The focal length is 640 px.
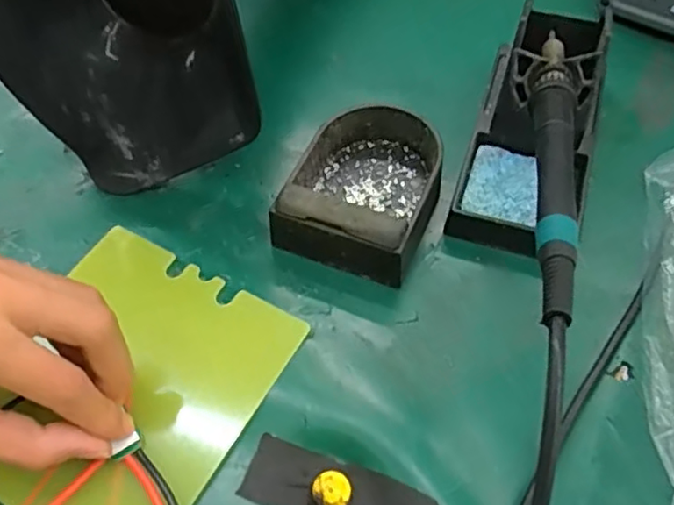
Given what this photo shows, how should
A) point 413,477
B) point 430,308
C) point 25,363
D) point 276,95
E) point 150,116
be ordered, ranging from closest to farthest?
point 25,363
point 413,477
point 430,308
point 150,116
point 276,95

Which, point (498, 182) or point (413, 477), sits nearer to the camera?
point (413, 477)

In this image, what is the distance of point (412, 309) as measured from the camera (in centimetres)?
33.3

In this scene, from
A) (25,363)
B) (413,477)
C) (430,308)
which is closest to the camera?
(25,363)

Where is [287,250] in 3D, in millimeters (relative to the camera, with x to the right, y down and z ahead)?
(-27, -1, 355)

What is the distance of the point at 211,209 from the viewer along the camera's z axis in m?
0.373

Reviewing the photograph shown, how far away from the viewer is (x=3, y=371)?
0.788 feet

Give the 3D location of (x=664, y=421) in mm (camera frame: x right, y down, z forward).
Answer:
(142, 73, 277)

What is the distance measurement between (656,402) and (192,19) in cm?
29.9

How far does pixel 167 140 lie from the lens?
0.378 meters

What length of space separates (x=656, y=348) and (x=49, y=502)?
10.89 inches

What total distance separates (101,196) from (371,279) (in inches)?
6.76

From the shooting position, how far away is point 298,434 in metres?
0.296

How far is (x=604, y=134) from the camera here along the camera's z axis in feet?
1.303

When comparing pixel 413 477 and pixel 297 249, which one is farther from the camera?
pixel 297 249

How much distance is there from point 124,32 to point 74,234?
11.9 cm

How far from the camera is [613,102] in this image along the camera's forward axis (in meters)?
0.415

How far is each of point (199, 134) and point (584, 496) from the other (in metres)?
0.271

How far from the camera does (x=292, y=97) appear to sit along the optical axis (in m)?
0.515

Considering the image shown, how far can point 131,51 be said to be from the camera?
361 mm

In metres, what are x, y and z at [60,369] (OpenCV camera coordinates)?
(-0.109, 0.046, 0.254)

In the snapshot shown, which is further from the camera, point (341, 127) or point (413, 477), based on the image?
point (341, 127)

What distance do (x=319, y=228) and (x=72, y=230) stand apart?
0.508ft
